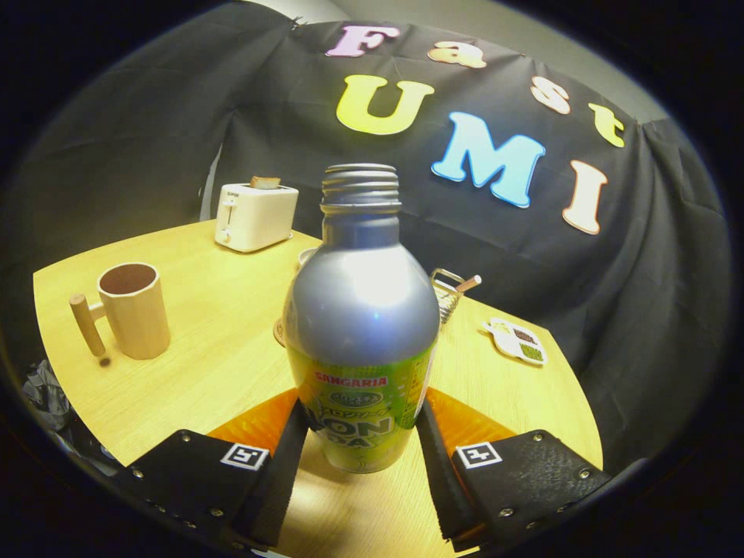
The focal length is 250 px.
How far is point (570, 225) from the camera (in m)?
0.561
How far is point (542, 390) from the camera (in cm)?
33.4
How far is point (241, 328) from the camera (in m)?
0.326
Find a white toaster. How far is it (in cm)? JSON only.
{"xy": [253, 222], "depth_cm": 52.4}
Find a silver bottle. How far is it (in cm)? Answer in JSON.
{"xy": [360, 308], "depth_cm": 7.8}
